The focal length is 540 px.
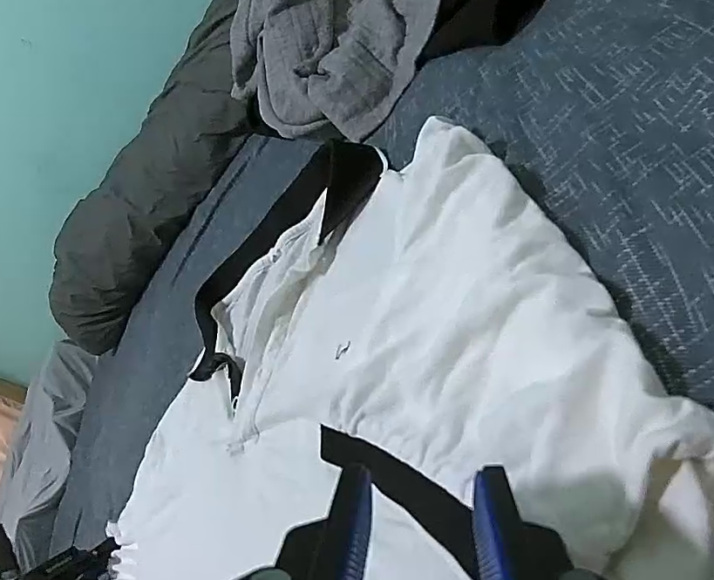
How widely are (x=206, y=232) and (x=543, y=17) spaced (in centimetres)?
61.1

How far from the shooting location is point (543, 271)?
0.577 ft

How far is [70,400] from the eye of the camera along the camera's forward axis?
1330 mm

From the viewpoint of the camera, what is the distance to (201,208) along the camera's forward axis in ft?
2.93

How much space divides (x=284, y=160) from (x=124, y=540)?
1.493 ft

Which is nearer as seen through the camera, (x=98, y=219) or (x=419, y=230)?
(x=419, y=230)

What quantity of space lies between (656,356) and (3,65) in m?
1.40

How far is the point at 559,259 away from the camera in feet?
0.57

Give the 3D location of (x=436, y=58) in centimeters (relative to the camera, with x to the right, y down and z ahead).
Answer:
(5.7, -17.9, 38.4)

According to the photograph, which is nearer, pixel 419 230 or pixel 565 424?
pixel 565 424

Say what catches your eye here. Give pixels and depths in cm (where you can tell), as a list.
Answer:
- black band (398, 472)
- black collar (351, 178): 36.0 cm

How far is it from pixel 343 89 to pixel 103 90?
92.2 centimetres

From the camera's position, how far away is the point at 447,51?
1.199 ft

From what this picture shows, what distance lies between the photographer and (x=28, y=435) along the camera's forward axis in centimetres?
141.9

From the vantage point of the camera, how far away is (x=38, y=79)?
104.3cm

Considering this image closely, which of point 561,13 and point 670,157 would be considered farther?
point 561,13

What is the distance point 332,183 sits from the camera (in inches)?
14.05

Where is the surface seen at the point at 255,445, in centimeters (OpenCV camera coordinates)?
(-6.3, 9.3, 31.4)
